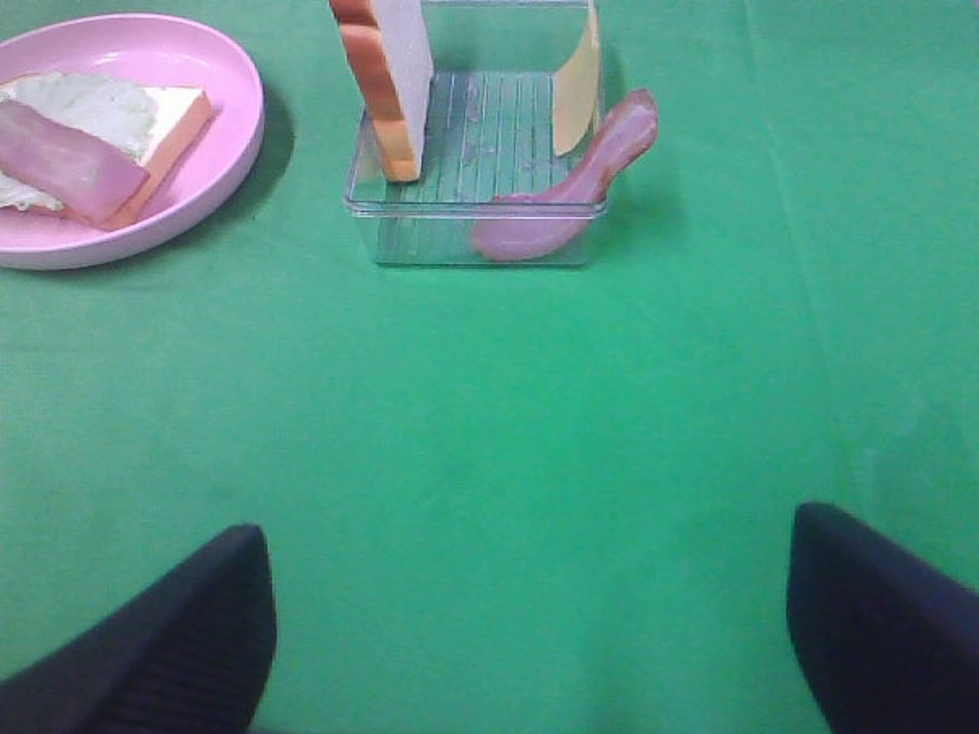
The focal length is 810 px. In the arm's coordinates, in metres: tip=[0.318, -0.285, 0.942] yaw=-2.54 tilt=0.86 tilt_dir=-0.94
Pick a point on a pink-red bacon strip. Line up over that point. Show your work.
Pink-red bacon strip: pixel (55, 157)
Going straight down, the gripper lands at: (518, 713)
Error right in the picture ≈ -0.245 m
Error up in the picture ≈ 0.272 m
Picture right, in the arm's axes = (cos(yaw), sin(yaw)) = (cos(-2.54), sin(-2.54)) = (-0.824, -0.566)
Picture up, in the arm's axes = (-sin(yaw), cos(yaw)) = (0.566, -0.824)
Move = error right × picture right + error up × picture up = -0.245 × (-0.824, -0.566) + 0.272 × (0.566, -0.824) = (0.356, -0.085) m
Goal = tip + move = (0.318, -0.285) + (0.356, -0.085) = (0.674, -0.370) m
Distance to move = √(0.356² + (-0.085)²) = 0.366 m
Lined up before moving (within 0.02 m)? 0.366 ≥ 0.02, so no
